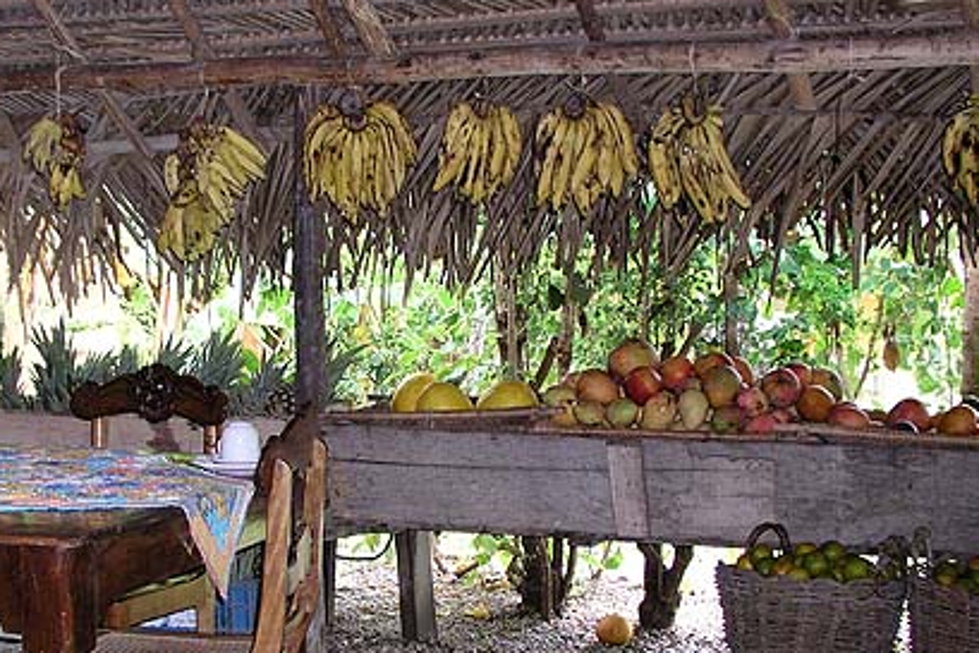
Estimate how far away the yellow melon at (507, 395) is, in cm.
542.6
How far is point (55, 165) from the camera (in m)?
5.730
